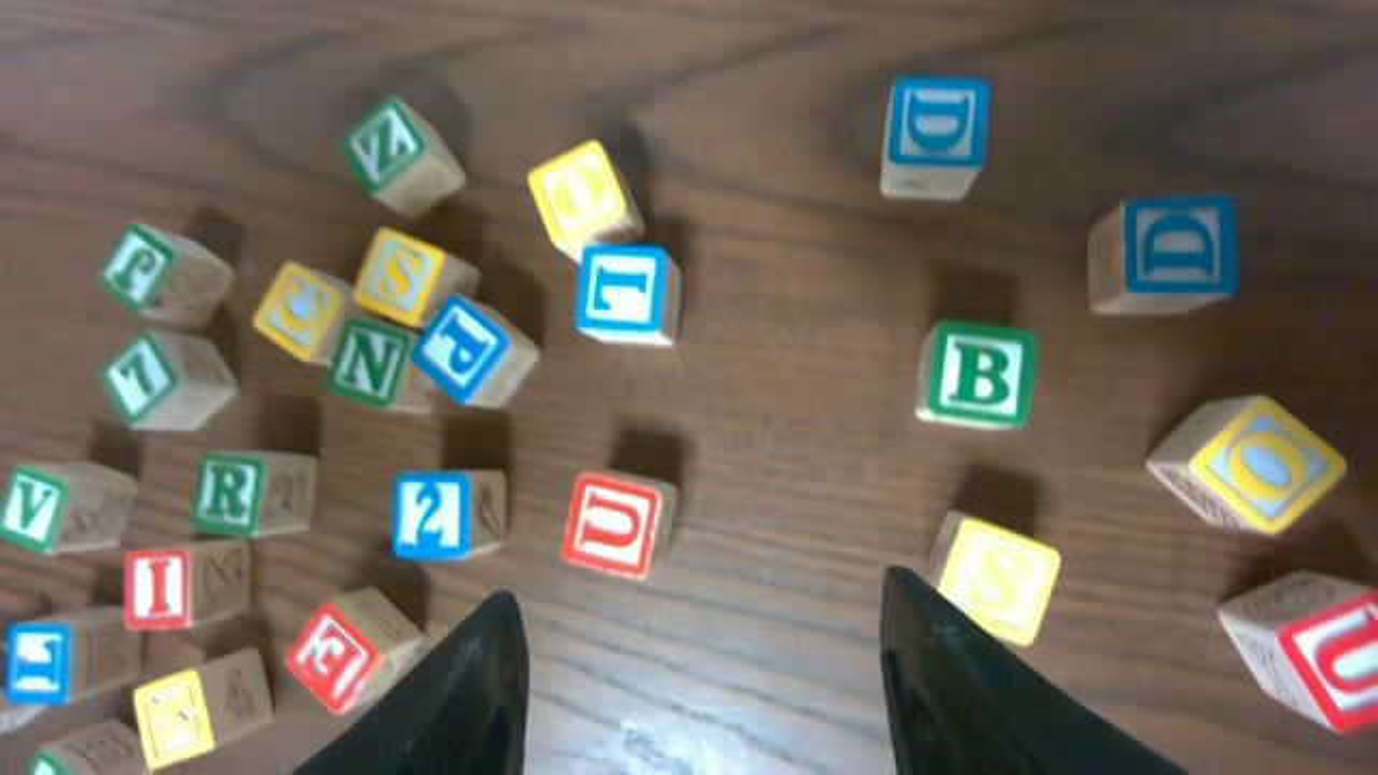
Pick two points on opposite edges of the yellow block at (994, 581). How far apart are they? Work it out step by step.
True size ≈ 3.0 cm
Endpoints: (947, 563), (1047, 601)
Size in the image = √((1047 − 947)² + (601 − 563)²) = 107 px
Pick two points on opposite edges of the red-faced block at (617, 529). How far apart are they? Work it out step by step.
True size ≈ 3.3 cm
Endpoints: (608, 574), (629, 477)
Size in the image = √((629 − 608)² + (574 − 477)²) = 99 px
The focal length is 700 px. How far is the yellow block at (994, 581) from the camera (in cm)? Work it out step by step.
Depth = focal length × true size / size in the image = 700 × 3.0 / 107 = 19.6 cm
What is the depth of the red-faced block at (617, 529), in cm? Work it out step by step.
Depth = focal length × true size / size in the image = 700 × 3.3 / 99 = 23.3 cm
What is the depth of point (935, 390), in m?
0.218
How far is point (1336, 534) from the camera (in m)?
0.219
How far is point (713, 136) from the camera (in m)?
0.272
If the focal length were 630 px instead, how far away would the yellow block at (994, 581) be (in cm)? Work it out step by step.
Depth = focal length × true size / size in the image = 630 × 3.0 / 107 = 17.7 cm
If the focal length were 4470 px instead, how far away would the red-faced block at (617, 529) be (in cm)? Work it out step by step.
Depth = focal length × true size / size in the image = 4470 × 3.3 / 99 = 149.0 cm
